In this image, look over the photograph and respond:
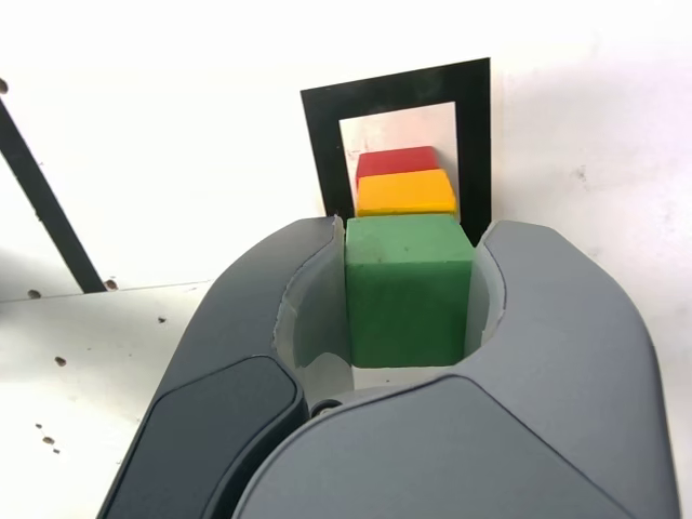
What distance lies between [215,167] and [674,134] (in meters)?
0.249

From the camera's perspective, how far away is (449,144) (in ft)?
0.755

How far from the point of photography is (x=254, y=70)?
0.220m

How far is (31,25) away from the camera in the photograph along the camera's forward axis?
0.218 meters

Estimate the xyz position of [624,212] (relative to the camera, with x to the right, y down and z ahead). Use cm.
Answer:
(16.2, -2.7, 24.0)

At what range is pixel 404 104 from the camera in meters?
0.222

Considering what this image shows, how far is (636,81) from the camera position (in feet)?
0.678

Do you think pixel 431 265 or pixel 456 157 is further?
pixel 456 157

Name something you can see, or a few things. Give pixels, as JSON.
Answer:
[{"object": "green cube", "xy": [409, 289]}]

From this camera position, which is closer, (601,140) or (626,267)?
(601,140)

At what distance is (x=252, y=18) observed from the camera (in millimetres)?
208

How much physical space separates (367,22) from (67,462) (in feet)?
1.576

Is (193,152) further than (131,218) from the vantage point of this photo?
No

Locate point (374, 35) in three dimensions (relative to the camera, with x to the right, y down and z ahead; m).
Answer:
(0.016, -0.111, 0.207)

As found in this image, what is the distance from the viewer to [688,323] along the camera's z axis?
0.898ft

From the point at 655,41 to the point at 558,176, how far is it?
0.073 meters

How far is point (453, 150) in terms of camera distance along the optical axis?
0.232 m

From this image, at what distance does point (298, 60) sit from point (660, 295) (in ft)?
0.857
